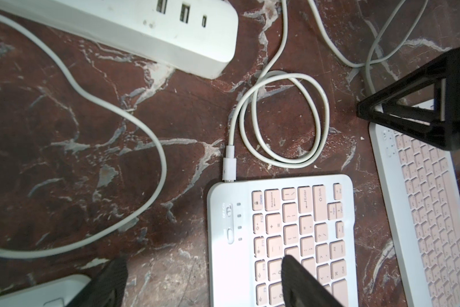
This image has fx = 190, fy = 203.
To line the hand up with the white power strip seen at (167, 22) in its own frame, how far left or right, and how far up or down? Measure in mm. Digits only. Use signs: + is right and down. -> -21, -101
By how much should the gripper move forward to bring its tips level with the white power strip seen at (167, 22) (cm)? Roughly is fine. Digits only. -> 7
